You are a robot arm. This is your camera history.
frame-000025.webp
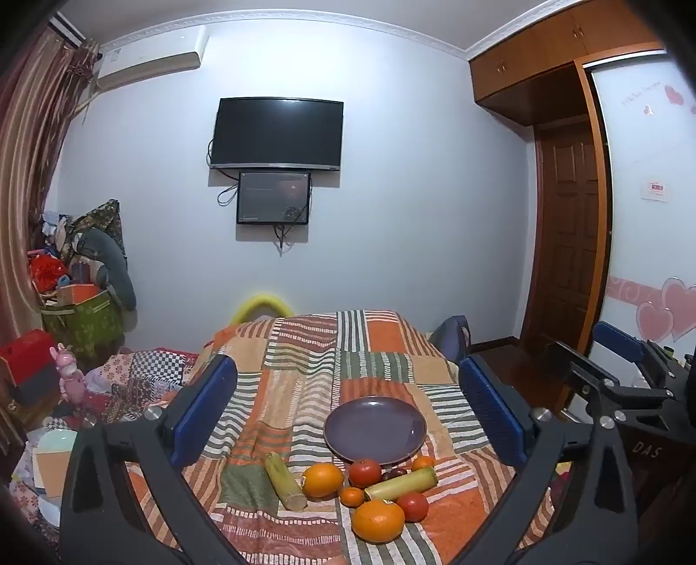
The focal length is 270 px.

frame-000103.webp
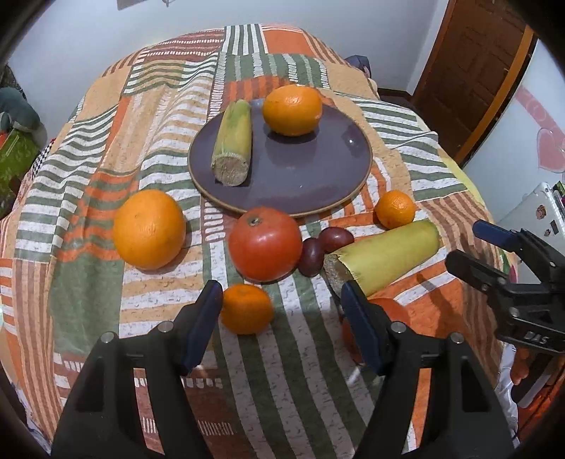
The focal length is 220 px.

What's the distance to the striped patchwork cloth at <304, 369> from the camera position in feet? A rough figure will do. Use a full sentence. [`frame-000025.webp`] In camera coordinates, the striped patchwork cloth at <304, 369> has a depth of 2 ft.
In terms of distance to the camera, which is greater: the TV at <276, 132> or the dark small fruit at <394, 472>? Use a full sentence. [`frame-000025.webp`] When the TV at <276, 132> and the dark small fruit at <394, 472> are compared by camera distance, the farther is the TV.
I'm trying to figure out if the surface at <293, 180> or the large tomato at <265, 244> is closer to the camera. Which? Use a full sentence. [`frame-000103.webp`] Of the surface at <293, 180> and the large tomato at <265, 244>, the one in front from the camera's view is the large tomato at <265, 244>.
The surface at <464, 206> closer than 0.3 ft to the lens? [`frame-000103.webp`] No
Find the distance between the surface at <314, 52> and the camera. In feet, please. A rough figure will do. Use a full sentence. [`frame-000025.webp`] From the lens, the surface at <314, 52> is about 4 ft away.
